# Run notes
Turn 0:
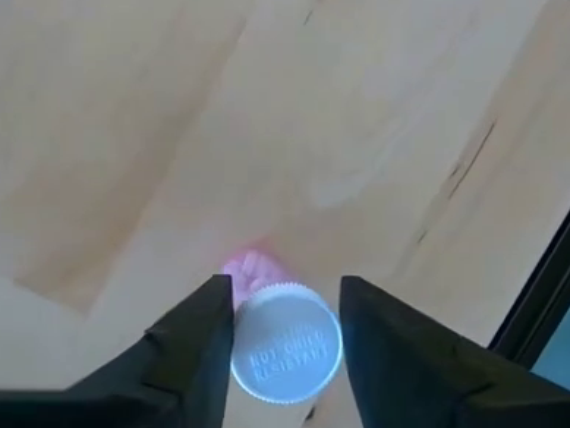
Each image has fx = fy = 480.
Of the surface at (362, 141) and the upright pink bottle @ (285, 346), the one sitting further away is the surface at (362, 141).
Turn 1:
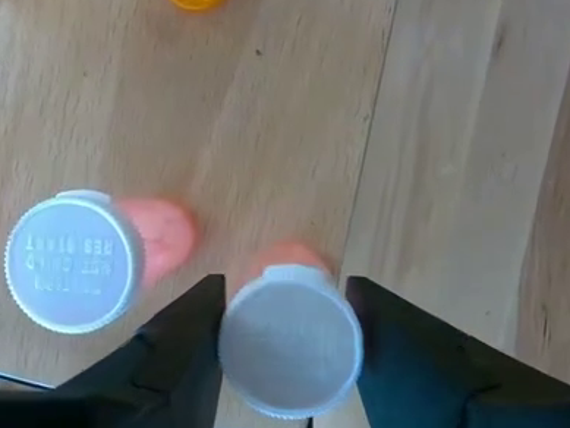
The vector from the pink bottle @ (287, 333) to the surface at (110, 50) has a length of 10.9 centimetres.
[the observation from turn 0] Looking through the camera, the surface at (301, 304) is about 10.6 centimetres away.
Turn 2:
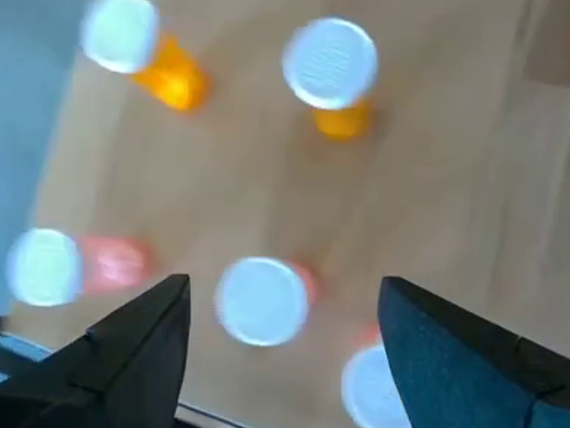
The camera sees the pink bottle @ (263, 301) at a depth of 14.5 centimetres.
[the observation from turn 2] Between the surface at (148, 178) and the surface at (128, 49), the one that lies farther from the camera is the surface at (148, 178).
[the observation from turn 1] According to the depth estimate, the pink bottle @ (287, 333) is 8.8 centimetres from the camera.
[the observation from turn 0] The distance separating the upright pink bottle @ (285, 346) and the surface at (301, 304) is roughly 1.0 centimetres.
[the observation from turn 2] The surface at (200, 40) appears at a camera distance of 21.9 centimetres.
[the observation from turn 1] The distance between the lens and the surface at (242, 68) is 14.5 centimetres.
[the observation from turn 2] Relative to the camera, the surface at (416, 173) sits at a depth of 19.8 centimetres.
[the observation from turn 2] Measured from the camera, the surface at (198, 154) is 21.4 centimetres away.
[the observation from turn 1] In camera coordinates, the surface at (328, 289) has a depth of 8.8 centimetres.
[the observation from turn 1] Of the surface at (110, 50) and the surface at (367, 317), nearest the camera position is the surface at (367, 317).
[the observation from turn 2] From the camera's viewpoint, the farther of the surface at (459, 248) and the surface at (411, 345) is the surface at (459, 248).
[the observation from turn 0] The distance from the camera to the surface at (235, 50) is 15.9 centimetres.
